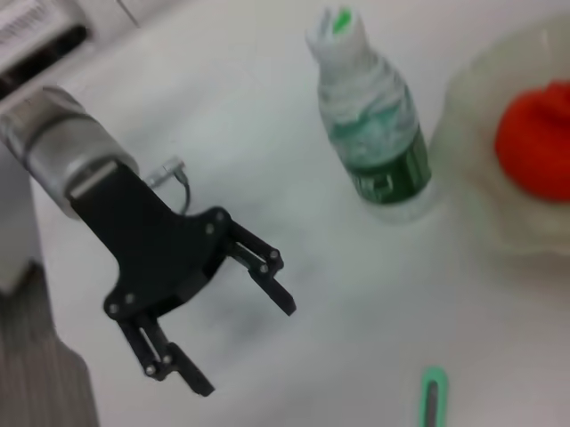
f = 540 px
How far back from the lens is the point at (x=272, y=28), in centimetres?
62.2 centimetres

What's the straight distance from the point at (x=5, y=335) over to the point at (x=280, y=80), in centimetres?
139.9 centimetres

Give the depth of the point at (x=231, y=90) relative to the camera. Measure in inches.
23.1 inches

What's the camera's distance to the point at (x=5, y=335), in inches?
62.4 inches

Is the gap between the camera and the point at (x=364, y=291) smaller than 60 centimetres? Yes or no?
Yes

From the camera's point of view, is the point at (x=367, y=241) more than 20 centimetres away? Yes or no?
Yes

